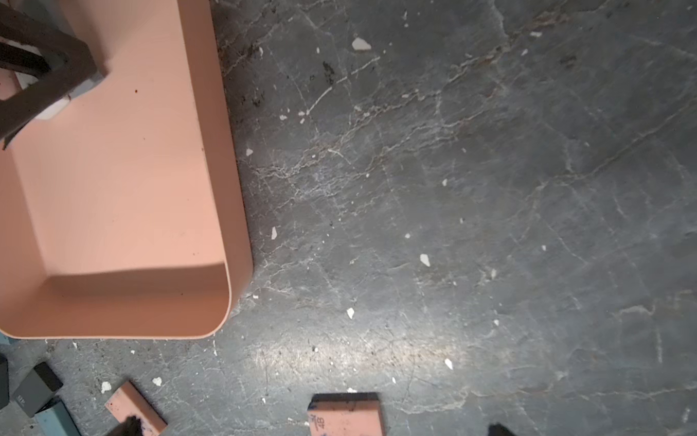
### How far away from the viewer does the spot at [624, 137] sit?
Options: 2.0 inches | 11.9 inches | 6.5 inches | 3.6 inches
6.5 inches

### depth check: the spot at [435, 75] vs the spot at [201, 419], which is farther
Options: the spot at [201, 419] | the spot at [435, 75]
the spot at [201, 419]

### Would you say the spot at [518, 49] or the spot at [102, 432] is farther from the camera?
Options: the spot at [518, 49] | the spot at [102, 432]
the spot at [102, 432]

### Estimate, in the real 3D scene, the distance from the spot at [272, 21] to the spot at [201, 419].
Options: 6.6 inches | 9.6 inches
9.6 inches

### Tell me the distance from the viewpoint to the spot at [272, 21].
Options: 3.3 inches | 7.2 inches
7.2 inches

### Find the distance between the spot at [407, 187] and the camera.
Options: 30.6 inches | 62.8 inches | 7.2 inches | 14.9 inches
7.2 inches

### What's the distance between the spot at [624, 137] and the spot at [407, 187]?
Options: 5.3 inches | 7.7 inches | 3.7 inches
3.7 inches

